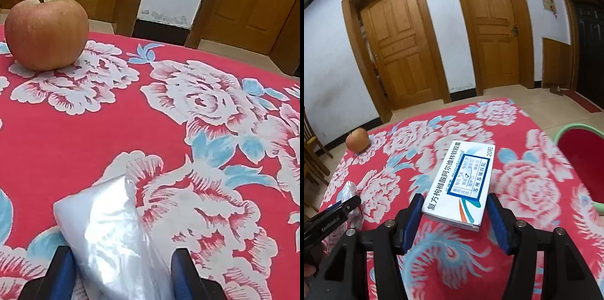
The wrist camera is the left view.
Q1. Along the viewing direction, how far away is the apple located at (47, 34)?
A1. 20.0cm.

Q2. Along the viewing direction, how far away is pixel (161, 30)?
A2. 173.1cm.

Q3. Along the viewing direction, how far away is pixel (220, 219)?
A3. 16.9cm.

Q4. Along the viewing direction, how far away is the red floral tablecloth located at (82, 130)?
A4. 19.2cm.

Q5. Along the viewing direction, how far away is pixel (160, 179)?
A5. 17.9cm.

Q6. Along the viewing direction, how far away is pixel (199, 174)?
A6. 19.1cm.

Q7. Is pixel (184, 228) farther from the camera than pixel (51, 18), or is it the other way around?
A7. Pixel (51, 18).

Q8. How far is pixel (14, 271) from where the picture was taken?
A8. 11.3cm.

